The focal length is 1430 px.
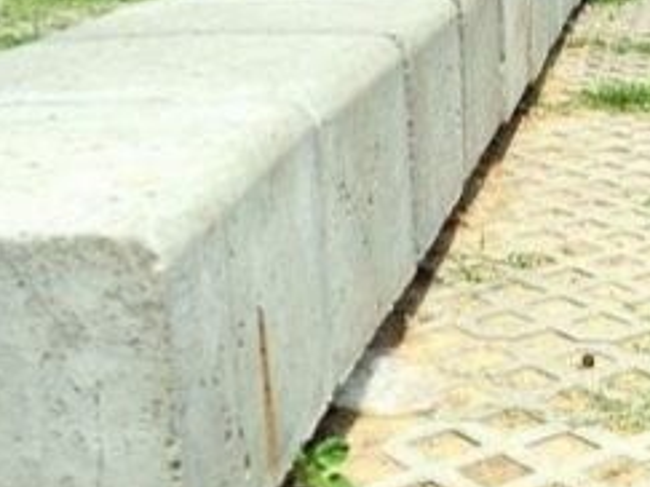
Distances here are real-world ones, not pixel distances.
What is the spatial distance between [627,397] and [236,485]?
139cm

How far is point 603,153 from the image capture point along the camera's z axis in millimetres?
6011

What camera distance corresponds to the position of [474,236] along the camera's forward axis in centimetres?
502

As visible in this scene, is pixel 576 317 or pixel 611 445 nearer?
pixel 611 445

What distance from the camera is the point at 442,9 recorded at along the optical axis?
14.4 ft

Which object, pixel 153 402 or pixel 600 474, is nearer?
pixel 153 402

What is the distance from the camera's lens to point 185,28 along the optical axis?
13.5ft

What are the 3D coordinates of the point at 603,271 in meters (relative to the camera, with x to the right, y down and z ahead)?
(0.90, 0.10, 4.60)

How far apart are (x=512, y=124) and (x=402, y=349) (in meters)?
2.65

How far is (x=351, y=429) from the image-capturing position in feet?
12.0

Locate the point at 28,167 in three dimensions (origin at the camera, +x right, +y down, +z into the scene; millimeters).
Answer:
(-503, -135, 2608)

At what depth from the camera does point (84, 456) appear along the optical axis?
2.42 metres

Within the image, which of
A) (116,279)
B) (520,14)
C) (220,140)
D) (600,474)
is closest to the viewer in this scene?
(116,279)

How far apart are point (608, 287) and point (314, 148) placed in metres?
1.74

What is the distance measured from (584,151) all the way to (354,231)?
2.95m

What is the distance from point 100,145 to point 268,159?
30 centimetres

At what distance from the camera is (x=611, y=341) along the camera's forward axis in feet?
13.2

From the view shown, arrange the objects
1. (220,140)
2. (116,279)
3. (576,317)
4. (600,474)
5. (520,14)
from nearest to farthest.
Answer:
(116,279)
(220,140)
(600,474)
(576,317)
(520,14)

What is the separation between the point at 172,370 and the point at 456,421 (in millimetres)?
1451

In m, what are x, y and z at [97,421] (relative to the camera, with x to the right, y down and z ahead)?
(-0.35, 0.28, 2.39)

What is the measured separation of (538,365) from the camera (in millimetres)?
3924

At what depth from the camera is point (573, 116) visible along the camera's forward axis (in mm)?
6684

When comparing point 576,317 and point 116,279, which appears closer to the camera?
point 116,279
